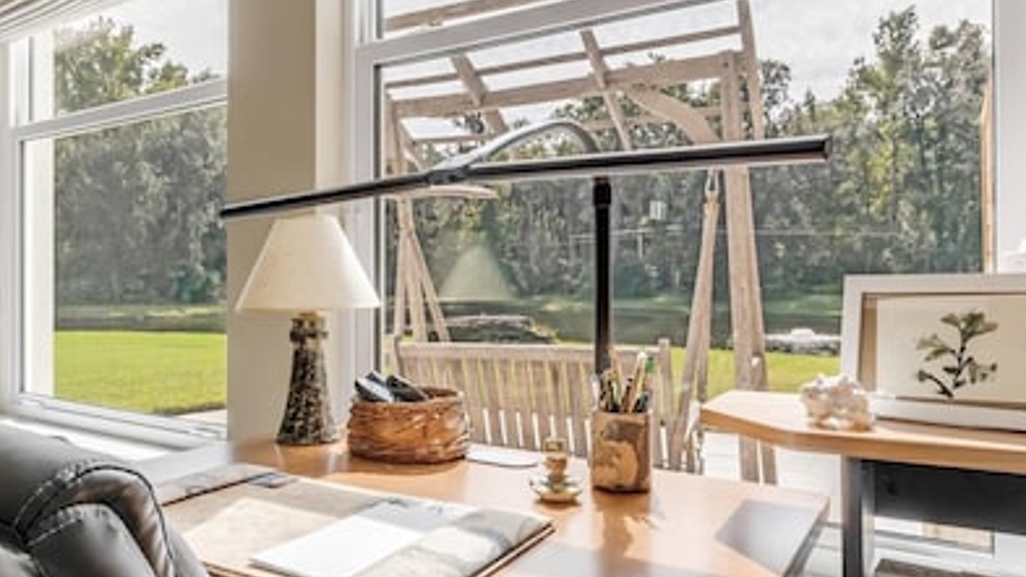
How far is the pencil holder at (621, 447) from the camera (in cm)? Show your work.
Edge pixels: (621, 412), (621, 494)
Actual span ≈ 11.2 cm
Span in the image = 494 − 412 = 82 px
Focal length ≈ 790 px
Distance from the camera = focal length × actual span ÷ span in the image = 790 × 11.2 ÷ 82 = 107.9 cm
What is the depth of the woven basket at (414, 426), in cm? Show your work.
Edge pixels: (346, 427), (467, 427)
Actual span ≈ 19.2 cm
Span in the image = 467 − 346 = 121 px
Distance from the camera = focal length × actual span ÷ span in the image = 790 × 19.2 ÷ 121 = 125.4 cm
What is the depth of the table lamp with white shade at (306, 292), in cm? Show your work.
Edge pixels: (345, 232), (278, 443)
Actual span ≈ 37.7 cm
Span in the image = √((345 − 278)² + (443 − 232)²) = 221 px
Distance from the camera = focal length × actual span ÷ span in the image = 790 × 37.7 ÷ 221 = 134.8 cm
